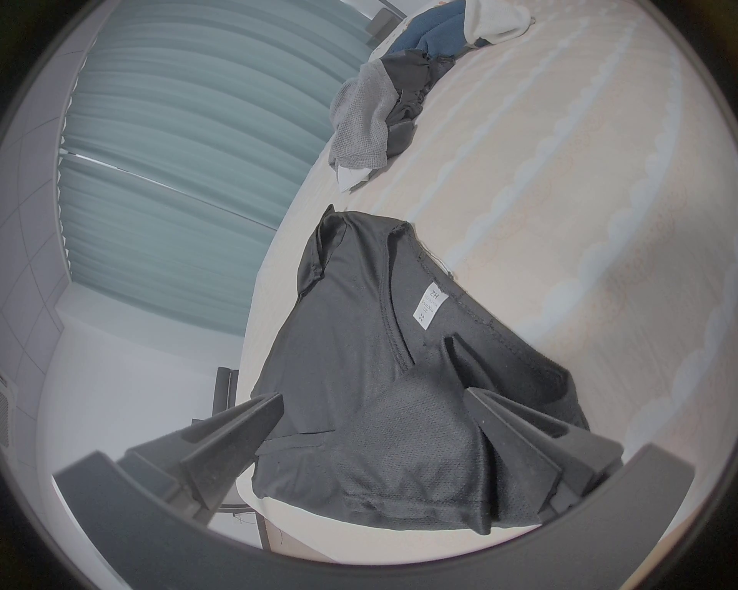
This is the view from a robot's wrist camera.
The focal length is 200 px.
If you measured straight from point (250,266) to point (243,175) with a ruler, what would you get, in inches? 33.3 inches
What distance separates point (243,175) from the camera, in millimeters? 1166 millimeters
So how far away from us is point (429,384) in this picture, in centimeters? 11.6 centimeters
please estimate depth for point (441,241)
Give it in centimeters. 15.7 centimeters
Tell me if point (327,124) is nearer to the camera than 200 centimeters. Yes
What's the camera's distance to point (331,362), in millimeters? 227 millimeters
